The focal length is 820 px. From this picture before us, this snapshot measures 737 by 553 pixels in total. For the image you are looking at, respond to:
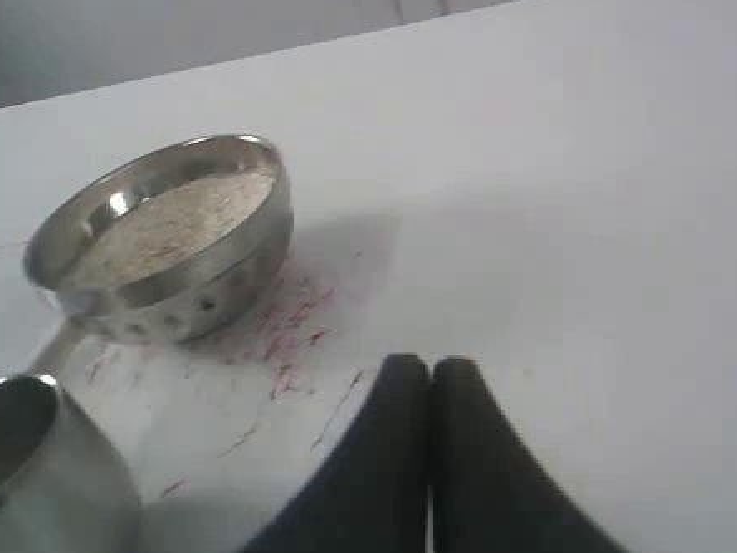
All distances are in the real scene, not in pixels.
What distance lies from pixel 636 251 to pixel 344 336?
15.1cm

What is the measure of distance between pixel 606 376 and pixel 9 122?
0.761m

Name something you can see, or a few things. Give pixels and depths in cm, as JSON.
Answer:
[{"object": "bowl", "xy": [183, 291], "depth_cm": 39.7}, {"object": "cup", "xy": [34, 515], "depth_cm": 29.7}, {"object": "rice", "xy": [173, 225], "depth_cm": 45.6}]

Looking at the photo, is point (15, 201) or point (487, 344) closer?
point (487, 344)

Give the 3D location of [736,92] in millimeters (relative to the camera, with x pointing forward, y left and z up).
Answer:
(475, -222, 111)

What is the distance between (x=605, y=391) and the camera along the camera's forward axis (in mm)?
336

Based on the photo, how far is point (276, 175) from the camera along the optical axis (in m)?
0.439

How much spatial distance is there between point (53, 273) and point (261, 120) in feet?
0.912

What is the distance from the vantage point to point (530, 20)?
26.08 inches

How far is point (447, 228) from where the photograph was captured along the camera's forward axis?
1.523 feet

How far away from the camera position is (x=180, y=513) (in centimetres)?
36.2

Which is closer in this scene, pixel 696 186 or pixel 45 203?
pixel 696 186

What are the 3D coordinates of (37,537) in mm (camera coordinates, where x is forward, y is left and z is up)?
(300, 112, -87)

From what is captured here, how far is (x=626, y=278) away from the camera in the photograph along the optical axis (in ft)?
1.250

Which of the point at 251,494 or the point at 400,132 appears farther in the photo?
the point at 400,132

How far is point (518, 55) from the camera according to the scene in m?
0.614

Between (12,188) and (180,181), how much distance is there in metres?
0.302

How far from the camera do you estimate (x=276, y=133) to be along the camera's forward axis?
2.109 feet
